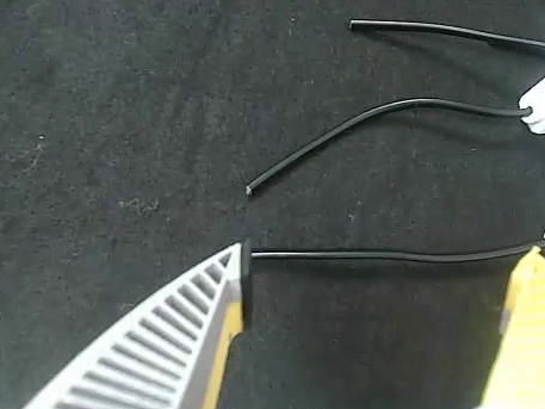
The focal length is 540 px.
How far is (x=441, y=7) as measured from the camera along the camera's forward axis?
247mm

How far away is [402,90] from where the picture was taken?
0.232 meters

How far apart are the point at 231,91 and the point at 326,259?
76 mm

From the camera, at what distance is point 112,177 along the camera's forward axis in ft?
0.651

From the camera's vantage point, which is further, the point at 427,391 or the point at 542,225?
the point at 542,225

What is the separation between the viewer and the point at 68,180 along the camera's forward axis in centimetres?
19.5

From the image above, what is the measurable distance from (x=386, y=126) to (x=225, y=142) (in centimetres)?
6.8

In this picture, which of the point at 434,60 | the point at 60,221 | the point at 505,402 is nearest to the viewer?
the point at 505,402

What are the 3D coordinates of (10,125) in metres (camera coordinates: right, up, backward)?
(-0.095, 0.029, -0.196)

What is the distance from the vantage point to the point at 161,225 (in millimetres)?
197

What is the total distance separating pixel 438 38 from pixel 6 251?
197 millimetres

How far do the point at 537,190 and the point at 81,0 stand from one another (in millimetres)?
204

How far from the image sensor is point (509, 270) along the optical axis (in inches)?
8.62

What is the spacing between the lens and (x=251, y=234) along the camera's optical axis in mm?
203

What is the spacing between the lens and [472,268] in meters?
0.216

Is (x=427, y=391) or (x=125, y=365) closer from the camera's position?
(x=125, y=365)

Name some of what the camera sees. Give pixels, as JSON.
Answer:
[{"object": "thin black wire", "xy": [383, 254]}]

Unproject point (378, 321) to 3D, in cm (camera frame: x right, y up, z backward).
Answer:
(3.9, -4.3, -20.3)
